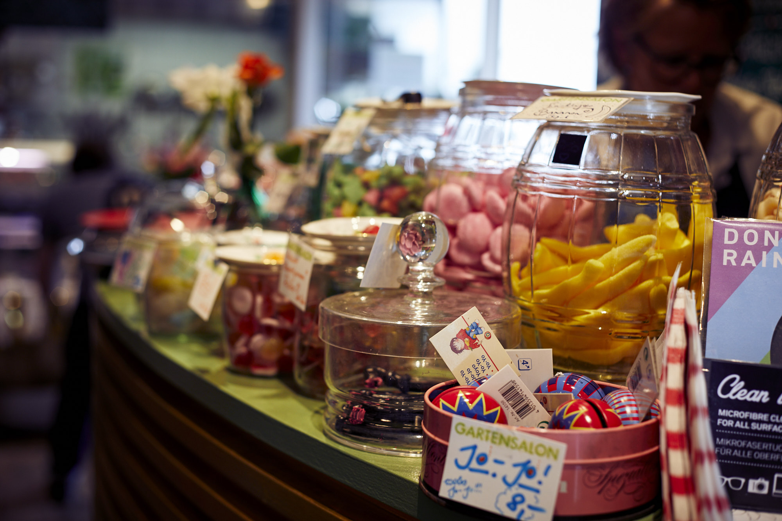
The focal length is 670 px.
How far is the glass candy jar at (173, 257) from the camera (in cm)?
146.5
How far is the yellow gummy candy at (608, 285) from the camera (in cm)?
83.9
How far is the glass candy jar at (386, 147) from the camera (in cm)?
131.2
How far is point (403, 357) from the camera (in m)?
0.84
